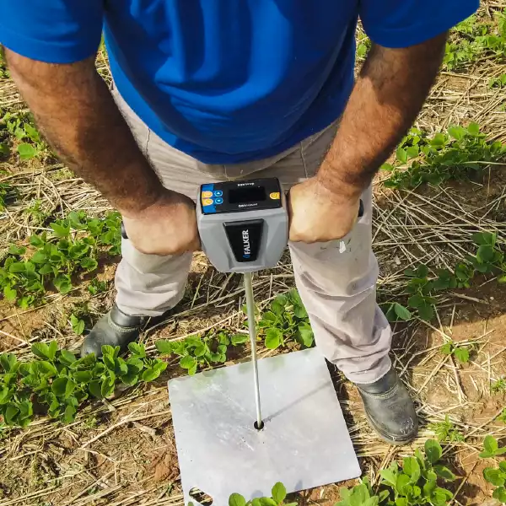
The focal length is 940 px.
| width across the rubber boot @ column 116, row 331 | 10 cm |
| the metal shaft est. width | 1 cm |
| the plastic device housing_width | 14 cm |
| farthest of the rubber boot @ column 116, row 331 and the plastic device housing | the rubber boot |
